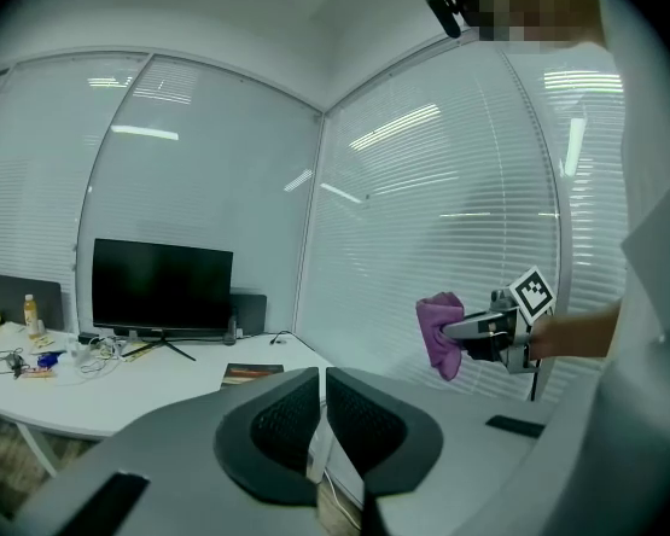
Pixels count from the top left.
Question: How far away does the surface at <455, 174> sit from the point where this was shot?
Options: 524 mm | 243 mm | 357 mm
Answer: 524 mm

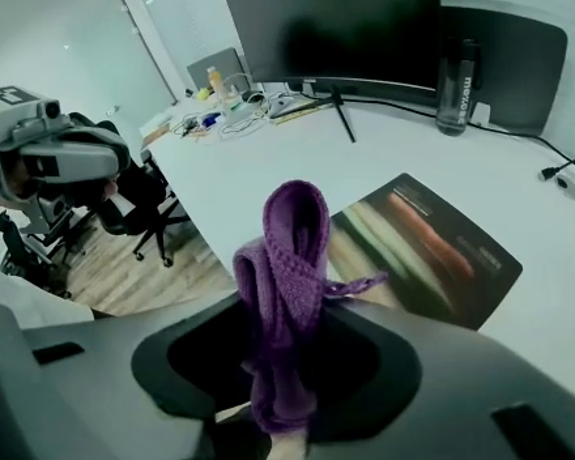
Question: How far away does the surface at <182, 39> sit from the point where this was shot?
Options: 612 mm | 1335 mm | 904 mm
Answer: 904 mm

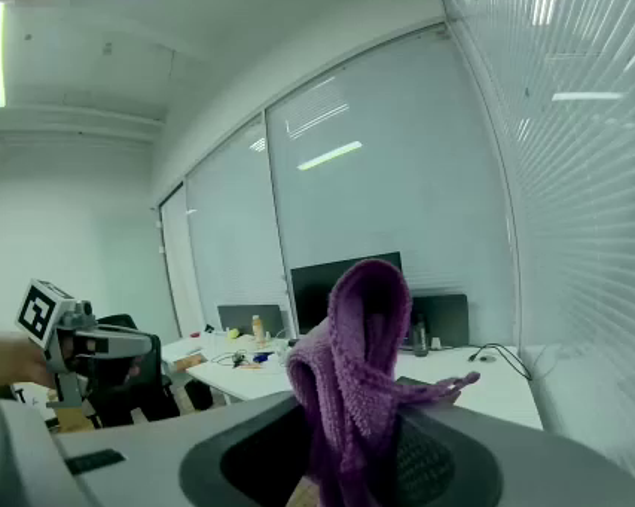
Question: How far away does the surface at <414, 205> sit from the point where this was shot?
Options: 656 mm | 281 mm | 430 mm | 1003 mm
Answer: 1003 mm

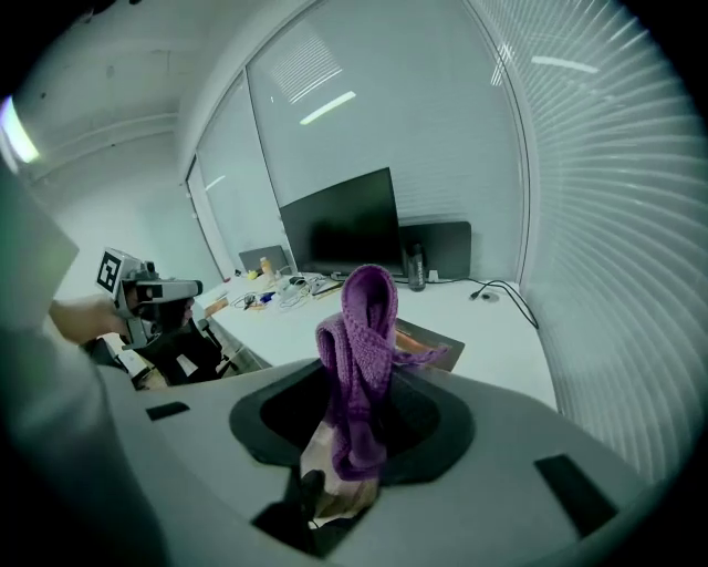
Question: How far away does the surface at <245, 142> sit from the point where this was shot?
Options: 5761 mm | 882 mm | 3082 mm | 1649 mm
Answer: 882 mm

